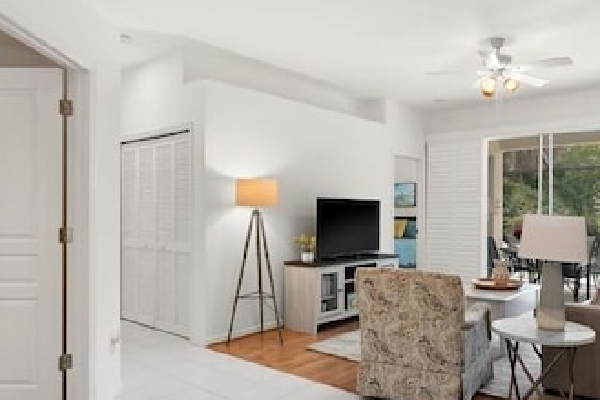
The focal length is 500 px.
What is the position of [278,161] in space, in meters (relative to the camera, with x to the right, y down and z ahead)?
(-0.20, -0.40, 5.45)

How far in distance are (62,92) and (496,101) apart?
557cm

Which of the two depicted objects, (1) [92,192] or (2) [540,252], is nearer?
(2) [540,252]

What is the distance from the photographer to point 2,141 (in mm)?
3171

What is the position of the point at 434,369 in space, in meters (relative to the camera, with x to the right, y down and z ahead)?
(0.84, 1.05, 2.99)

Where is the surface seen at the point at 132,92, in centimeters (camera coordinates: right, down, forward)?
(-184, -120, 599)

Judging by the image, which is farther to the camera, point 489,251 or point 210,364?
point 489,251

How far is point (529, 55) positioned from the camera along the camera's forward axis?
4823 mm

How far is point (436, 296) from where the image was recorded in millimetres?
2948

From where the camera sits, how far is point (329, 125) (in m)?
6.07

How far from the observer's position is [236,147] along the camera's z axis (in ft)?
16.6

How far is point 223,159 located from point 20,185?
6.64 ft

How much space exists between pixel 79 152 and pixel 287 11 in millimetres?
1935

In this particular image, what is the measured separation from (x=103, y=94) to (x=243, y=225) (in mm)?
2090

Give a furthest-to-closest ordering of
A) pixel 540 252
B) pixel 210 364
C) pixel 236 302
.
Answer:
1. pixel 236 302
2. pixel 210 364
3. pixel 540 252

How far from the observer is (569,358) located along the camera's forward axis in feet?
9.43

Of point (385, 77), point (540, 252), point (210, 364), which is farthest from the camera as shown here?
point (385, 77)

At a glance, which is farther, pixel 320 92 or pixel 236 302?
pixel 320 92

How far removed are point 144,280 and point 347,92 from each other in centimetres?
346

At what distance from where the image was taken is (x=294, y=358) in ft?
13.9

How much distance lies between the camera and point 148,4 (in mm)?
4035

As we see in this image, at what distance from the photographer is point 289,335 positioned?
506cm

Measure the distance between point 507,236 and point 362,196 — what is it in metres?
2.34
